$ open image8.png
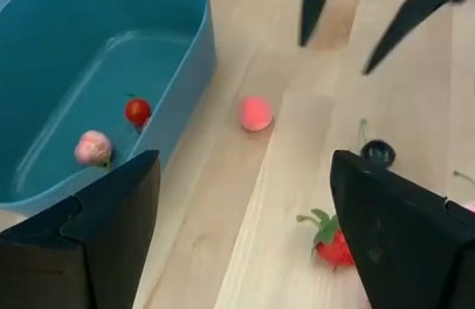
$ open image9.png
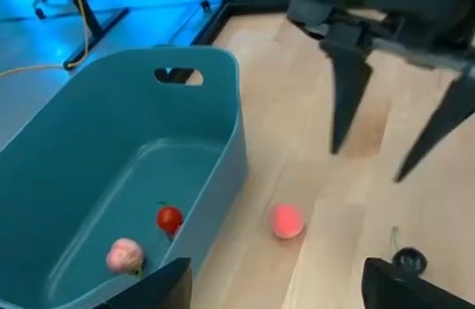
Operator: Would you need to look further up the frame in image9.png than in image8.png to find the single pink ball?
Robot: no
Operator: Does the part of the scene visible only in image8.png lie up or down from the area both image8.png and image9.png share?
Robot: down
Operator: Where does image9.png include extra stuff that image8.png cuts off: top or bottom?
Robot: top
